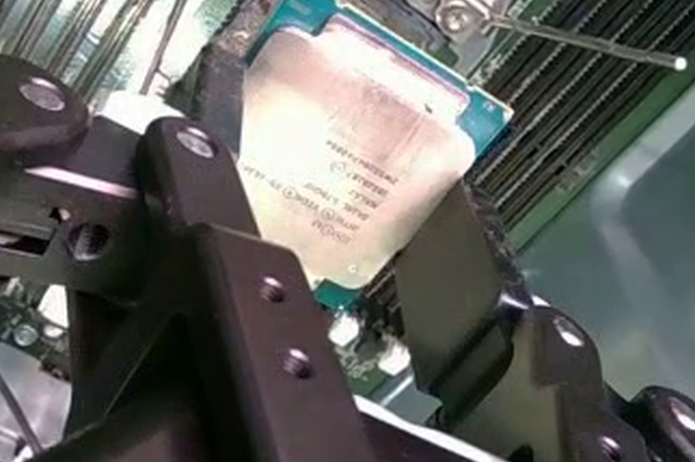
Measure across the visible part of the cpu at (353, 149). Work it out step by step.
Real size ≈ 4.5 cm
Opposite edges: (240, 62), (432, 209)
Size in pixels = √((432 − 240)² + (209 − 62)²) = 242 px
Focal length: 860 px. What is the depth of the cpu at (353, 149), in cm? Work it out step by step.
Distance = focal length × real size / size in pixels = 860 × 4.5 / 242 = 16.0 cm
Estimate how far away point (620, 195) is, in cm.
24.8
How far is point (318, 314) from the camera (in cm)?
8.9
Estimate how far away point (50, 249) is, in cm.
10.6
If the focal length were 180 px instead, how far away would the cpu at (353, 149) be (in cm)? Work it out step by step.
Distance = focal length × real size / size in pixels = 180 × 4.5 / 242 = 3.3 cm
